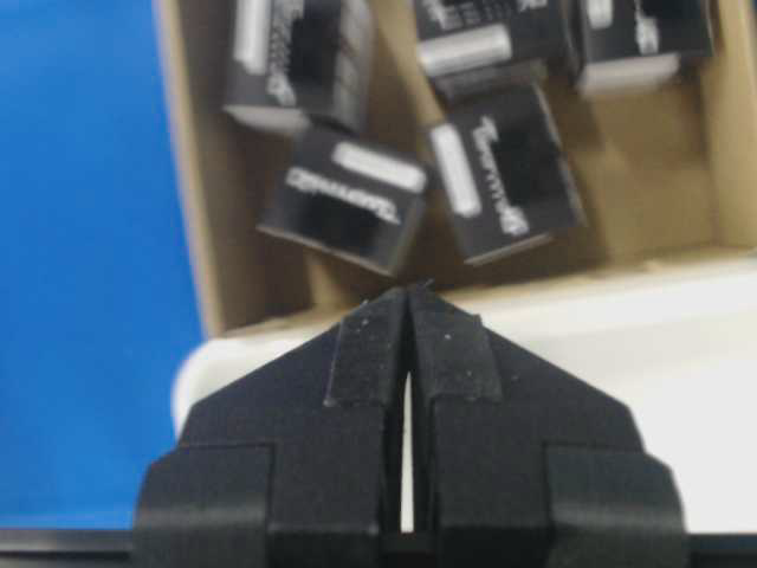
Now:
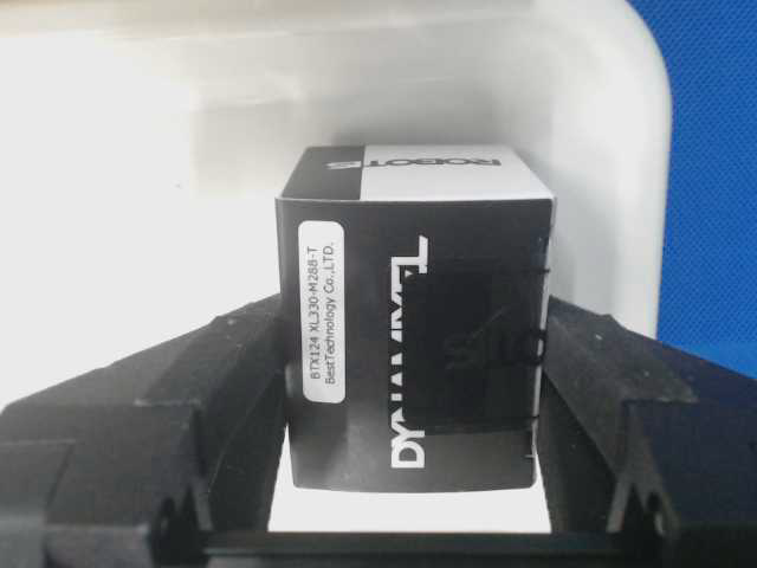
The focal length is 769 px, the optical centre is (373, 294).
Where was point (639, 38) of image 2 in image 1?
out of view
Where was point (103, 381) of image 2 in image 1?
on the gripper
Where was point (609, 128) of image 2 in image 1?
out of view
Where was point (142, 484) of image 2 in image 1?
on the gripper
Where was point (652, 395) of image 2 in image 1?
on the gripper
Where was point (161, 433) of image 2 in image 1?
on the gripper
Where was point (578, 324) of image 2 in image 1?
on the gripper
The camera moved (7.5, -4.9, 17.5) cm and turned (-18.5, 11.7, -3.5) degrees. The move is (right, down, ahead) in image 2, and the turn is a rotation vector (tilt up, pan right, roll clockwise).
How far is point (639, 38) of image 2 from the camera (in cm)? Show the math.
In image 1: out of view, so can't triangulate
Estimated depth ≈ 15.2 cm
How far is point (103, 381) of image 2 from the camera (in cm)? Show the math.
In image 1: it moves with the camera, so can't triangulate
Estimated depth ≈ 9.7 cm
